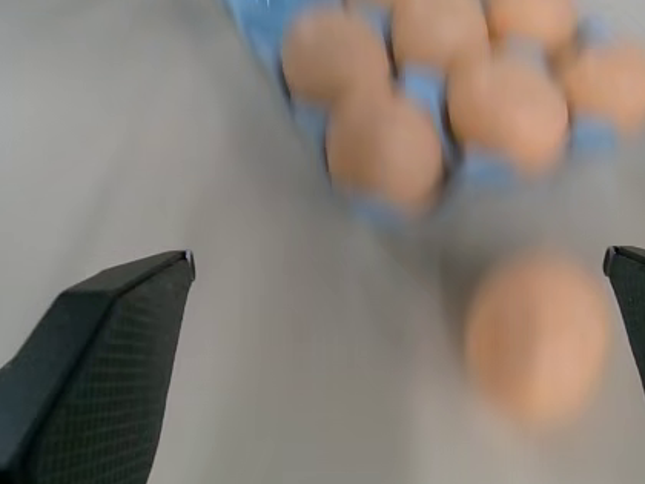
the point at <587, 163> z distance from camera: 24.2 cm
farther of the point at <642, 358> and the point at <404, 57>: the point at <404, 57>
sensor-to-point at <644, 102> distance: 24.0 cm
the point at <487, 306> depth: 17.1 cm
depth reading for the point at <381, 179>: 20.6 cm
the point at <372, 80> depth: 22.8 cm
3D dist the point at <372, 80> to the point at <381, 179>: 4.5 cm
